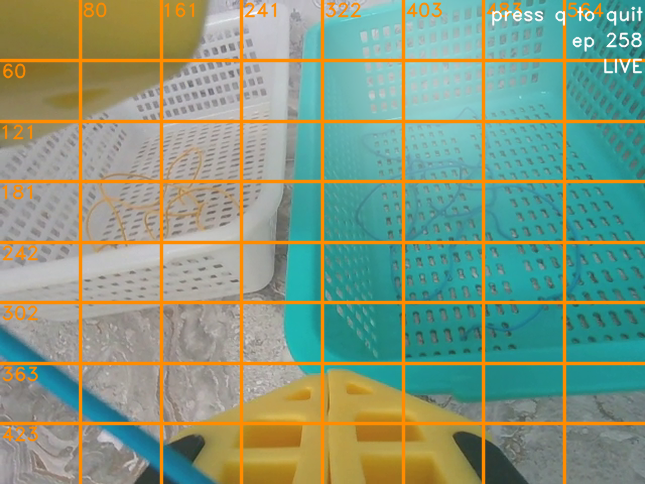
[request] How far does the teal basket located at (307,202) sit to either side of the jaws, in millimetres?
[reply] left by 9 mm
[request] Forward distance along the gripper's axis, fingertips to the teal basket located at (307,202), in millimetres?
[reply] 127 mm
